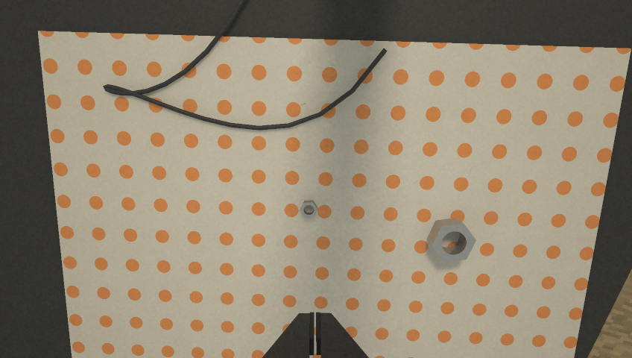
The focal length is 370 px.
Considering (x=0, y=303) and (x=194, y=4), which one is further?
(x=0, y=303)

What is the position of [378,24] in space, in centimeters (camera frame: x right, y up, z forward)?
(6.0, 14.8, 35.9)

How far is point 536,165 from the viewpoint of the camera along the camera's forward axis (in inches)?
14.89

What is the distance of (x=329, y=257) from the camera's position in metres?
0.403

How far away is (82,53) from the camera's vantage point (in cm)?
36.9

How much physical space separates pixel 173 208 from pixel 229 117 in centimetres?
11.5

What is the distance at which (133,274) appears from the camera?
1.355ft

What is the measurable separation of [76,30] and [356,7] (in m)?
0.276

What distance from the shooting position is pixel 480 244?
0.396m

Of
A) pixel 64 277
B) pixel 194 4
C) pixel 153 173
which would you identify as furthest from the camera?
pixel 64 277

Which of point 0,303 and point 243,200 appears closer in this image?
point 243,200

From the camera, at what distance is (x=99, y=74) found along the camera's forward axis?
14.68 inches

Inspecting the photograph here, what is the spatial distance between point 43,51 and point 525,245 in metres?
0.531

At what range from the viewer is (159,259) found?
0.409 m

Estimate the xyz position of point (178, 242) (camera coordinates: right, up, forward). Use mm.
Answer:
(-149, -68, 404)

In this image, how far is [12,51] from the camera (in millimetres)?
373

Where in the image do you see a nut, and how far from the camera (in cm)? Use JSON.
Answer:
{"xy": [306, 213], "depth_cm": 38.8}

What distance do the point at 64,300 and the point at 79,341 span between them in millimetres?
51
